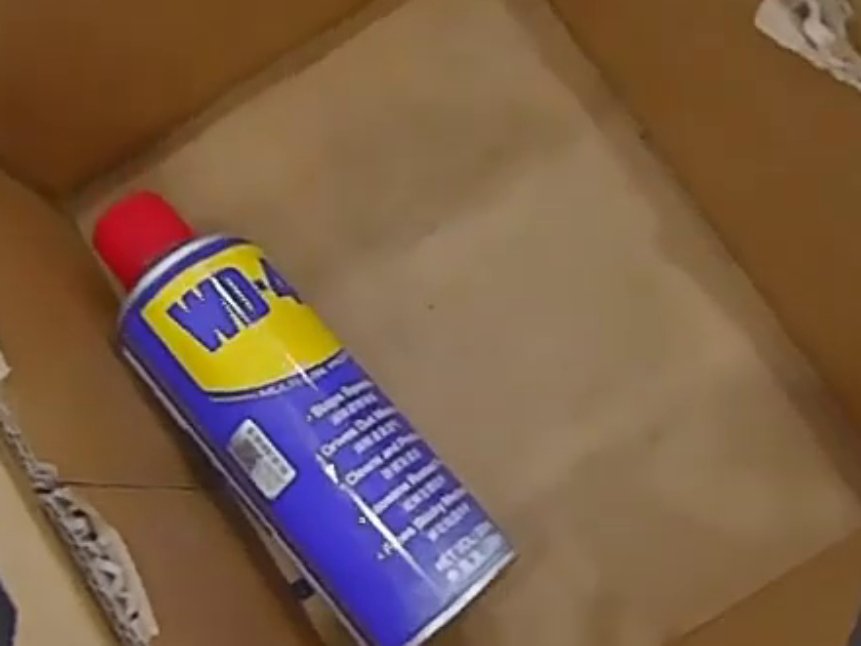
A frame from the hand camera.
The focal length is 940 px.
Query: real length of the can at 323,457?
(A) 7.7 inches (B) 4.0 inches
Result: A
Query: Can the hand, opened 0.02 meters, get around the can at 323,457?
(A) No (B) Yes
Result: A
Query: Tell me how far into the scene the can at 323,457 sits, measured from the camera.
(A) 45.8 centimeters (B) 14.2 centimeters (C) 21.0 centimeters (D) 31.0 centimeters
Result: D
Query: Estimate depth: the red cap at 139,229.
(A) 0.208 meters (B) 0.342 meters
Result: B
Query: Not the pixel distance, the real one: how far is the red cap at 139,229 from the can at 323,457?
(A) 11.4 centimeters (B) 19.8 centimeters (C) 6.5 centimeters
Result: A
